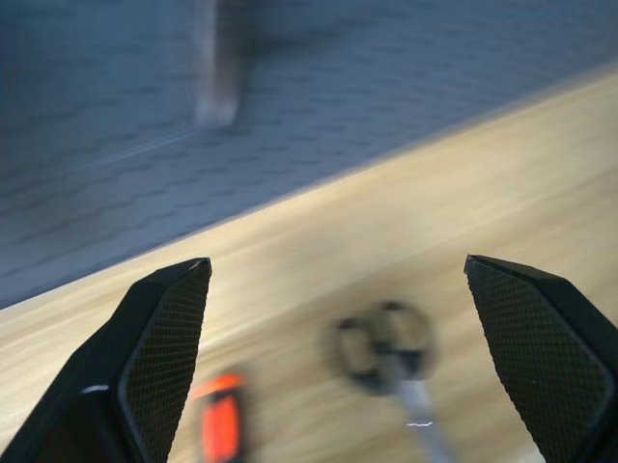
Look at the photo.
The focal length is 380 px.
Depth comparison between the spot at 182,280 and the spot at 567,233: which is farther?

spot at 567,233

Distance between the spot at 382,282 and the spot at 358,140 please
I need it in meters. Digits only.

0.126

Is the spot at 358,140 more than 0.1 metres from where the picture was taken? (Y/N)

Y

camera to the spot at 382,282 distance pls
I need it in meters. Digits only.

0.271

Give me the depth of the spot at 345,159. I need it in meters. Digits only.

0.331

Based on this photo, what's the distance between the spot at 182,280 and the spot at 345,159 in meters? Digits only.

0.267

